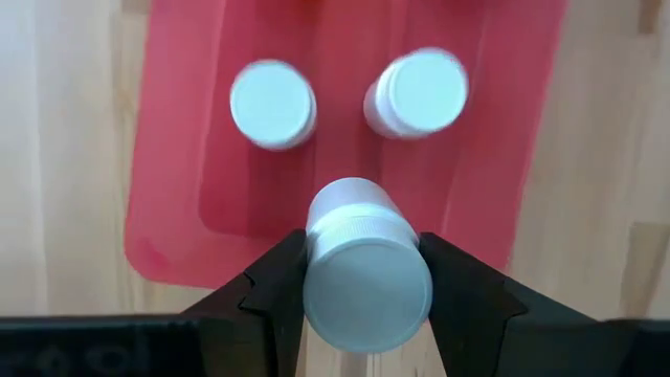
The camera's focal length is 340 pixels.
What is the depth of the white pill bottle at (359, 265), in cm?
9.3
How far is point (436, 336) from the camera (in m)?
0.093
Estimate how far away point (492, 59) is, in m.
0.216
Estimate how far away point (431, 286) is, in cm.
9.3
